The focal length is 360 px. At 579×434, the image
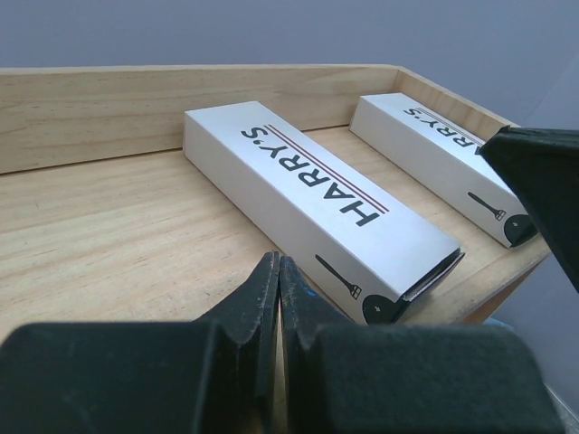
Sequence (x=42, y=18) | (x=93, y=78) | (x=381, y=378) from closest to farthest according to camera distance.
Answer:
(x=381, y=378) → (x=93, y=78) → (x=42, y=18)

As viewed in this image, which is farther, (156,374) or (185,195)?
(185,195)

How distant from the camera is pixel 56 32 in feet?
1.065

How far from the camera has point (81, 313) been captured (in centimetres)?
14.0

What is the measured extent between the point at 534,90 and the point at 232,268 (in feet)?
2.369

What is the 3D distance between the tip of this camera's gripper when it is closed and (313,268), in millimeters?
27

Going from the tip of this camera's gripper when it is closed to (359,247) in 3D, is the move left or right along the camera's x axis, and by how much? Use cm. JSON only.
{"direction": "right", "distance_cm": 3.5}

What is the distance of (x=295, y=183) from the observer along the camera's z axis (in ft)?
0.589

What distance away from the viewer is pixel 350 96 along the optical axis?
309 millimetres

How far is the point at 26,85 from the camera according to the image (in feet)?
0.568

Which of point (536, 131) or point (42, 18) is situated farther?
point (42, 18)

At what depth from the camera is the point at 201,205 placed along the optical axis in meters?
0.204

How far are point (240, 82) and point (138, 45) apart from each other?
0.195m

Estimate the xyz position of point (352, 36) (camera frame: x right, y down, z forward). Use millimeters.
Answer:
(95, -248, 476)

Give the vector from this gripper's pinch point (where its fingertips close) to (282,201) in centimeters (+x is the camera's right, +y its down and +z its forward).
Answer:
(0.2, -2.7, 2.3)

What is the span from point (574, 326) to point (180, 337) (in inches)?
33.55

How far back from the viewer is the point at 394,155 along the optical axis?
289mm

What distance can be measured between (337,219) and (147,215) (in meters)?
0.101

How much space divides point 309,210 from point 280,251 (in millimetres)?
34

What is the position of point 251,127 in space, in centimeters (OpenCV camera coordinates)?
(-1.9, -5.7, 21.7)

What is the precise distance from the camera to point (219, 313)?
0.085m

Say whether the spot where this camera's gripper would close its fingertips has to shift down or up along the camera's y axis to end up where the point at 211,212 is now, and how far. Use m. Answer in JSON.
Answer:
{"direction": "up", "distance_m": 0.023}

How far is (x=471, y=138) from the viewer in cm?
27.3

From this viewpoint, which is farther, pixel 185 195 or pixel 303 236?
pixel 185 195

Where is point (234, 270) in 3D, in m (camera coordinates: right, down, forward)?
(-0.023, 0.024, 0.172)

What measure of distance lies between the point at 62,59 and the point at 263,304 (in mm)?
366

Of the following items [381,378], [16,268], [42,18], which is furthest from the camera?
[42,18]
